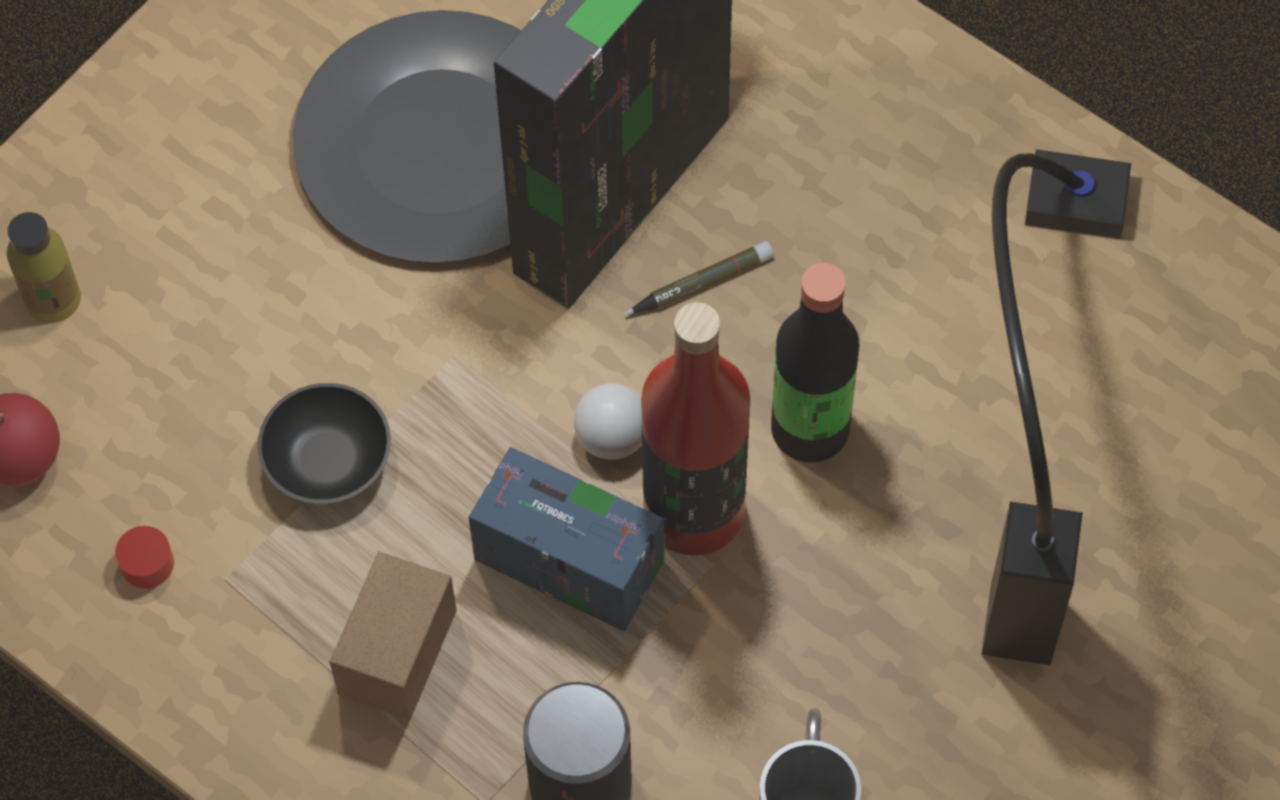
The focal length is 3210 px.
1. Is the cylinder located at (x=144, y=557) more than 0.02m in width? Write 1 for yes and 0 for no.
1
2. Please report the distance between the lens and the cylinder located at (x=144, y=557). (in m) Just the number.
2.36
